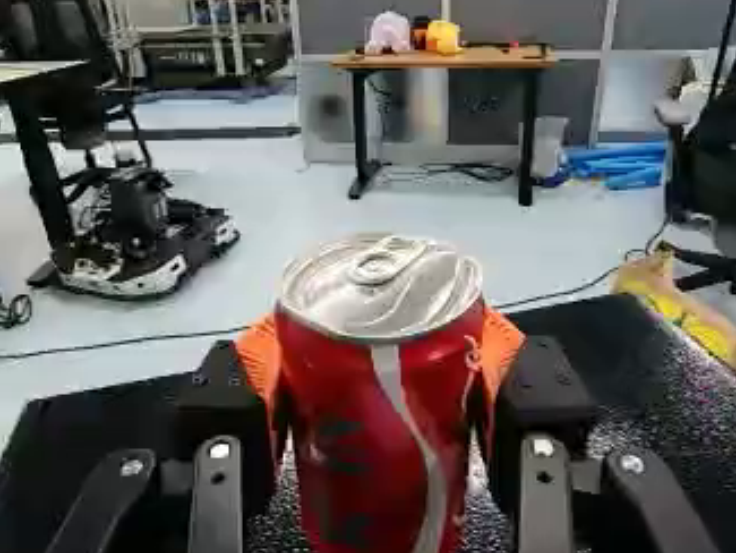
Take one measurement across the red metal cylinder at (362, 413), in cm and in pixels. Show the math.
Real span: about 4.7 cm
Opposite edges: (293, 413), (465, 413)
Span in the image = 465 - 293 = 172 px
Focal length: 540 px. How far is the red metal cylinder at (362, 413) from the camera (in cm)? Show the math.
Distance = focal length * real span / span in the image = 540 * 4.7 / 172 = 14.8 cm
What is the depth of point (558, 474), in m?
0.118
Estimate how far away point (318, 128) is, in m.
3.325
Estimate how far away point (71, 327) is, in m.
1.856
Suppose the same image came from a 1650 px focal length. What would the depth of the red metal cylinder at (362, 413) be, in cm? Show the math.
Distance = focal length * real span / span in the image = 1650 * 4.7 / 172 = 45.1 cm
